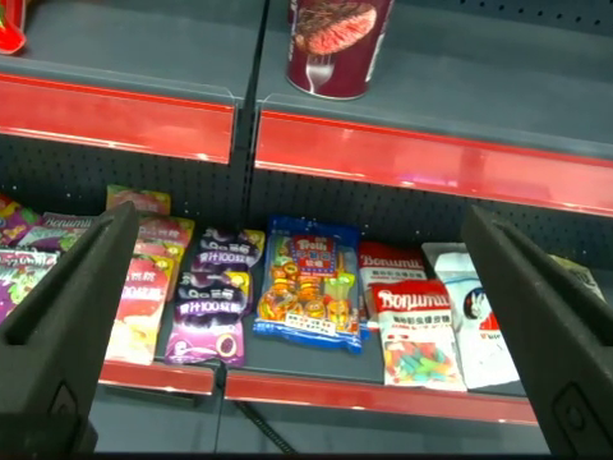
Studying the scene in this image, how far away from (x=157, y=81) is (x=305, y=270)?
44.6 centimetres

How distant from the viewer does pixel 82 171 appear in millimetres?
706

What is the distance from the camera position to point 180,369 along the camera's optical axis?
56.6 centimetres

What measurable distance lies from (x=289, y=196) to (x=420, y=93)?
16.15 inches

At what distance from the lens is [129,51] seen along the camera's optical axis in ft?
1.030

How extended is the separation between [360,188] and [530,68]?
0.337 metres

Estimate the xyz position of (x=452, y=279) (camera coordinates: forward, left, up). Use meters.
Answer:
(0.713, -0.241, -0.082)

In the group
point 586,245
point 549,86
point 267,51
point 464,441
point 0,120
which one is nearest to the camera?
point 0,120

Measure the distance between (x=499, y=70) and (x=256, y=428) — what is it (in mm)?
816

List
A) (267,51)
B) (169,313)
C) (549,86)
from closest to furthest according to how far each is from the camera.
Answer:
(267,51), (549,86), (169,313)

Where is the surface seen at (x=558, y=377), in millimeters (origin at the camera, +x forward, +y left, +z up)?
(93, -54, -32)

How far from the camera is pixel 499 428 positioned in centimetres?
104.1

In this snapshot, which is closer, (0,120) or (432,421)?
(0,120)

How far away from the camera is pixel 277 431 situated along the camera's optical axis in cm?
92.2

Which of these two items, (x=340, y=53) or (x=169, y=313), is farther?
(x=169, y=313)

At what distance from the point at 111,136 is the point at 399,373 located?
514mm

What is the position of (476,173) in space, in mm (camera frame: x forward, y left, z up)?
(311, -122, 41)

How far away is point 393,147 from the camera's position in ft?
0.984

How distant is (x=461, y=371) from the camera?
0.650 metres

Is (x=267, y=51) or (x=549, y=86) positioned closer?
(x=267, y=51)

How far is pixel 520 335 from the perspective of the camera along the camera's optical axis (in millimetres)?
107

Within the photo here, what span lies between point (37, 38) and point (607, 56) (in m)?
0.581

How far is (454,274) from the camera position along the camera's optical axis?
720mm
